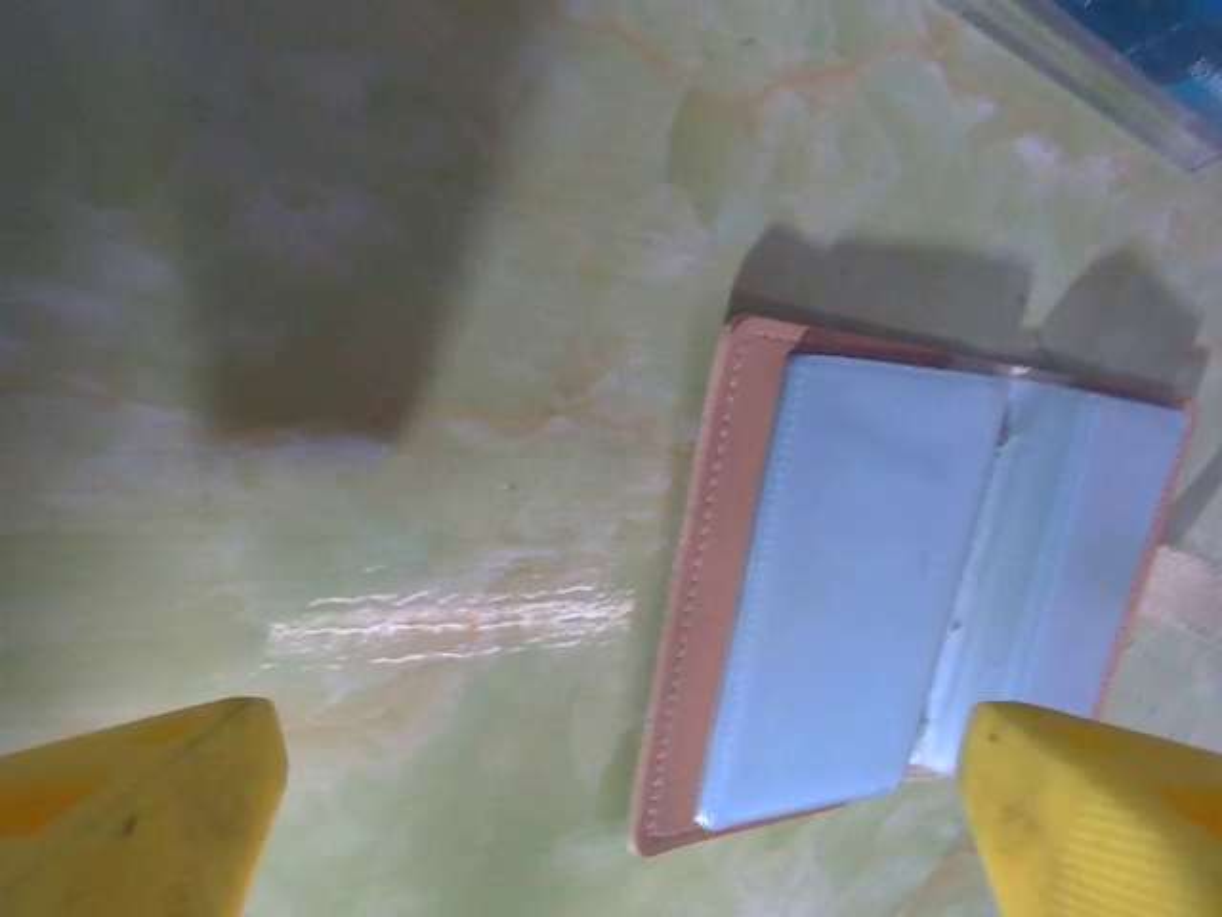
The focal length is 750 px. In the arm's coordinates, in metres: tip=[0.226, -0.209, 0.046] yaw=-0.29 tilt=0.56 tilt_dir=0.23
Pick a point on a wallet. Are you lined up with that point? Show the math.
Wallet: pixel (923, 526)
Spot straight below the gripper: (518, 590)
Gap right in the picture ≈ 0.083 m
Gap up in the picture ≈ 0.002 m
Picture right, in the arm's axes = (cos(yaw), sin(yaw)) = (cos(-0.29), sin(-0.29)) = (0.958, -0.286)
Picture up, in the arm's axes = (-sin(yaw), cos(yaw)) = (0.286, 0.958)
Move = gap right × picture right + gap up × picture up = 0.083 × (0.958, -0.286) + 0.002 × (0.286, 0.958) = (0.080, -0.022) m
Target = tip + move = (0.226, -0.209) + (0.080, -0.022) = (0.306, -0.231) m
Distance to move = √(0.080² + (-0.022)²) = 0.083 m
Lined up (within 0.02 m)? 0.083 ≥ 0.02, so no
